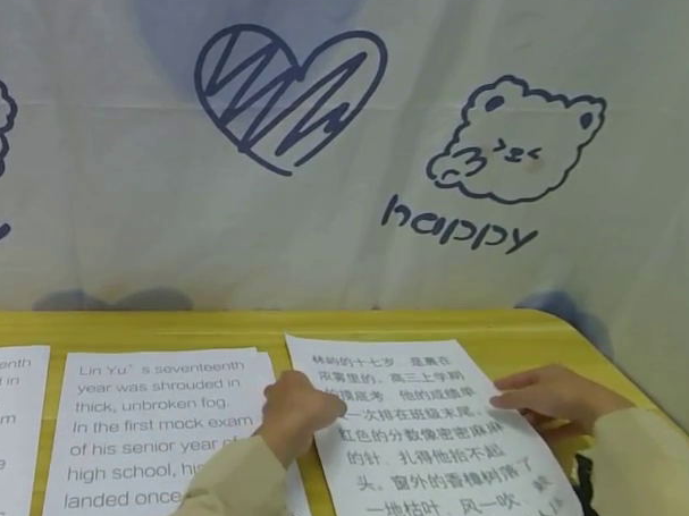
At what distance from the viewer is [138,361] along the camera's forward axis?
0.597 meters

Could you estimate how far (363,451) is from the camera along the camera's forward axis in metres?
0.568

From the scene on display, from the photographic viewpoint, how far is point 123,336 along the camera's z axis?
629mm

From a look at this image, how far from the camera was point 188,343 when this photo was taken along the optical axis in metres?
0.641

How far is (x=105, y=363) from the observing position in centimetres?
58.5

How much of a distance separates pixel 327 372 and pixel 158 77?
0.388 m

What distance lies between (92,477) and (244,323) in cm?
27.2

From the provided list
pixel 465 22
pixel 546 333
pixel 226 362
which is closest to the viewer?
pixel 465 22

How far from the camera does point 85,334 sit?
62.1 centimetres

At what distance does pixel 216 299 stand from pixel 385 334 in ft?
0.684

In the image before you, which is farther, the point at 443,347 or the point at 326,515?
the point at 443,347

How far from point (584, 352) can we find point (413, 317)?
19.7cm

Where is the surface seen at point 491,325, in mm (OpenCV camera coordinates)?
(177, 92, 795)

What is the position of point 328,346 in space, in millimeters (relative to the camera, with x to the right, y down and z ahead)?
(-21, 114, 685)

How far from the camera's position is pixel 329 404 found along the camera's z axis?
50.4 centimetres

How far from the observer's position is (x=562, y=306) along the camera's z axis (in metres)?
0.862

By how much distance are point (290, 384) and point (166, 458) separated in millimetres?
137

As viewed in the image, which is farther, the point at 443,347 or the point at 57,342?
the point at 443,347

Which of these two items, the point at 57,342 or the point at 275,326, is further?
the point at 275,326

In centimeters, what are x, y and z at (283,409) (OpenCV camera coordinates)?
(-4.5, 12.5, 43.6)

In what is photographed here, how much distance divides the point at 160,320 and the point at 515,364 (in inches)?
16.31

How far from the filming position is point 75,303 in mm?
647

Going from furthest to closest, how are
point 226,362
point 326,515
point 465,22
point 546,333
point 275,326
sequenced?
1. point 546,333
2. point 275,326
3. point 226,362
4. point 465,22
5. point 326,515
